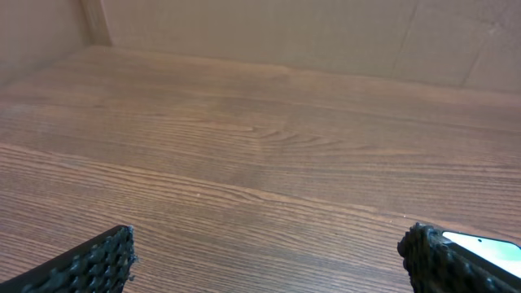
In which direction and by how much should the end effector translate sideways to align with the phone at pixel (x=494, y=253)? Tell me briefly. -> Should be 9 inches to the right.
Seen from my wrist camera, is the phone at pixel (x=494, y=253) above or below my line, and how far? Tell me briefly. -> Target offset 5 inches down.
